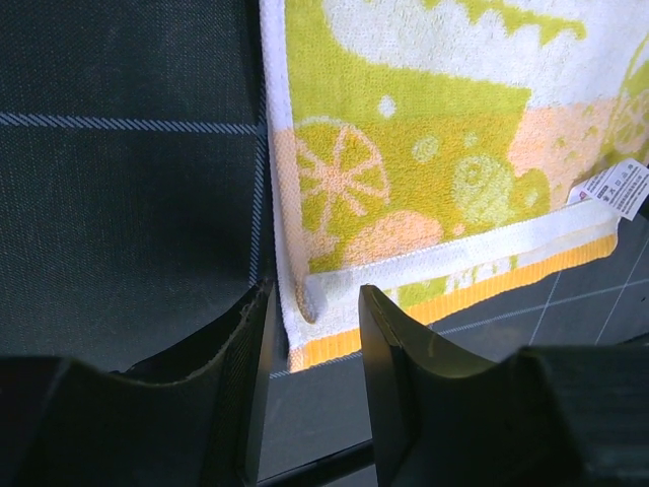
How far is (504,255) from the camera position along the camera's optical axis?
21.2 centimetres

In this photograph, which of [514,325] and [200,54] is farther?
[514,325]

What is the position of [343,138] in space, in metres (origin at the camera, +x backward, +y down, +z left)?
(-0.140, -0.038, -0.006)

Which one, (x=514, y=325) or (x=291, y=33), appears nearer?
(x=291, y=33)

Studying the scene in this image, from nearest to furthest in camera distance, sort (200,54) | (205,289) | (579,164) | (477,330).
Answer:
1. (200,54)
2. (205,289)
3. (579,164)
4. (477,330)

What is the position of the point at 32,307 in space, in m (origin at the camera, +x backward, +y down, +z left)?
(-0.121, 0.019, 0.090)

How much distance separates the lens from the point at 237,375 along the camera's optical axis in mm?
84

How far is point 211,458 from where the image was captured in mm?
67

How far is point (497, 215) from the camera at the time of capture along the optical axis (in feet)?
0.63

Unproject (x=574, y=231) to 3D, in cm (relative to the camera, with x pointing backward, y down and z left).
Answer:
(-23.5, -0.8, -14.8)

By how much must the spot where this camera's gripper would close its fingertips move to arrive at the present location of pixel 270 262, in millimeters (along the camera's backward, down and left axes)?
(-5, -12, 18)

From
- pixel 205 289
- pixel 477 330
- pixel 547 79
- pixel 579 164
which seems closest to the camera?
pixel 205 289

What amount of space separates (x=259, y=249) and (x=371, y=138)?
0.06m

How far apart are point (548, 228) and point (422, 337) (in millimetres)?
165

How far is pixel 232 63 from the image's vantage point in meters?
0.12

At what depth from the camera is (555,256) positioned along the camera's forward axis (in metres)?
0.24

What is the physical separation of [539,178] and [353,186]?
0.11m

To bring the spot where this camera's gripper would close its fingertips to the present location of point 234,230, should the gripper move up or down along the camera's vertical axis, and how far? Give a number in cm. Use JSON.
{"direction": "up", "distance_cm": 2.3}

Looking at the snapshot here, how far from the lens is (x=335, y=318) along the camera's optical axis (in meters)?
0.18

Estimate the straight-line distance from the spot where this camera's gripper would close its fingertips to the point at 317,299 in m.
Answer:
0.01

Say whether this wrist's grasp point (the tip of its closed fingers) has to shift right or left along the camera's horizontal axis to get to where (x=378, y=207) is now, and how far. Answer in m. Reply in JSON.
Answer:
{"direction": "right", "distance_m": 0.025}

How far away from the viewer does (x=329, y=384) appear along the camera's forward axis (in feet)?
0.66

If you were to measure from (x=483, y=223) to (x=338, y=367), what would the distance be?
100 mm

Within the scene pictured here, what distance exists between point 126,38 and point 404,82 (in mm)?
89

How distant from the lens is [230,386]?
0.08 metres

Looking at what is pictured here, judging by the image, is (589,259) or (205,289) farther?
(589,259)

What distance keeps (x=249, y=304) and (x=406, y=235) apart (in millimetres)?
81
